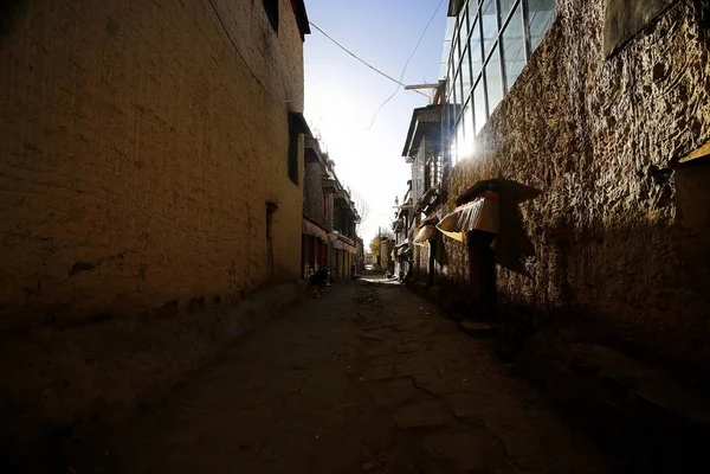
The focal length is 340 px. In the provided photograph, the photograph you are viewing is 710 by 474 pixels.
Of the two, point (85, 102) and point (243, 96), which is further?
point (243, 96)

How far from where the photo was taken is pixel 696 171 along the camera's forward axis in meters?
2.49

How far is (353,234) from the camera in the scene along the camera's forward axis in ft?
122

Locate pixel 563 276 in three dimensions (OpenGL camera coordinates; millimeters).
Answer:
(2526, -479, -4160)

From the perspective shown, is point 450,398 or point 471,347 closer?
point 450,398

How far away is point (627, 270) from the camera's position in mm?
3066

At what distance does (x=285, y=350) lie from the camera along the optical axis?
17.1 ft

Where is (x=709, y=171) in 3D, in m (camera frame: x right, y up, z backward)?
(2.57, 0.48, -2.50)

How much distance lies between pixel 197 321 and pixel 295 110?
8.55 m

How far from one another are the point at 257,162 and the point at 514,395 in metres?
6.49

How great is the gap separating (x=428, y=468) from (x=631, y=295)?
7.44ft

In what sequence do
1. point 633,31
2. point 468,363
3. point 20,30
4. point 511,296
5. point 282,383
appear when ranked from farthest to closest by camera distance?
point 511,296
point 468,363
point 282,383
point 633,31
point 20,30

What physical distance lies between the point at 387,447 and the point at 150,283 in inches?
119

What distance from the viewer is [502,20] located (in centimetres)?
641

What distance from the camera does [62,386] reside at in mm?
2348

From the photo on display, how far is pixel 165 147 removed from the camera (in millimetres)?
4148

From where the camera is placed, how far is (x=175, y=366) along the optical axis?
12.0ft

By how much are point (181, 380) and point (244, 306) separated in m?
2.70

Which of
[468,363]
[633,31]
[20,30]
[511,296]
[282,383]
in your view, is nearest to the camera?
[20,30]

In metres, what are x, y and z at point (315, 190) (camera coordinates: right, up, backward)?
(-2.00, 2.35, -17.31)

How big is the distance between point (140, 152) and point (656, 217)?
484cm

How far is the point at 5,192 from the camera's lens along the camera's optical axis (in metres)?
2.31

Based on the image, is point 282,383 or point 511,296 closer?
point 282,383
